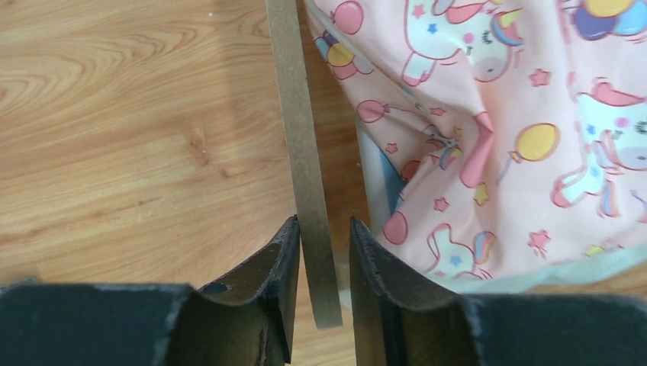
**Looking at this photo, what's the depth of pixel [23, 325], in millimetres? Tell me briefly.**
In camera coordinates, pixel [23, 325] has a depth of 32 millimetres.

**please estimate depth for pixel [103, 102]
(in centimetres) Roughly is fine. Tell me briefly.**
Looking through the camera, pixel [103, 102] is about 28 centimetres away.

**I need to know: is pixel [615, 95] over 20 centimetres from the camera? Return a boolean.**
false

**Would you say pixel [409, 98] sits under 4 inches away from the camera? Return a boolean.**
false

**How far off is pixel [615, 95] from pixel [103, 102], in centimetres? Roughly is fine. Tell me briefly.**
In the real scene, pixel [103, 102] and pixel [615, 95] are separated by 35 centimetres, point to point.

